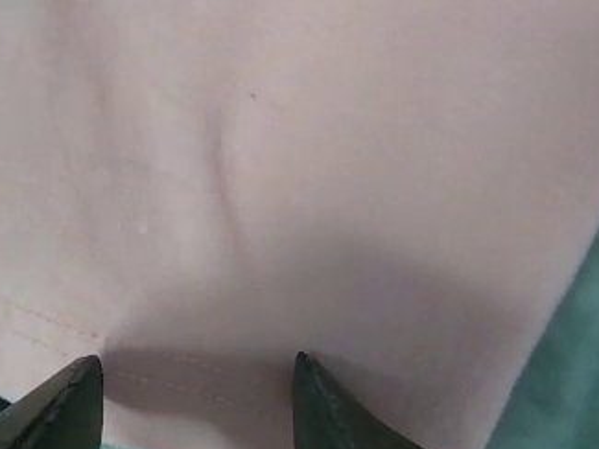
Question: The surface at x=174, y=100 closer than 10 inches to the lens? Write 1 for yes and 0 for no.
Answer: 1

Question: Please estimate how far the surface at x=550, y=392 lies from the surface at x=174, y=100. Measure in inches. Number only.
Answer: 3

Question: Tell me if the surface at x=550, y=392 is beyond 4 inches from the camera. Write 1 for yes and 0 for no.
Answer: 1

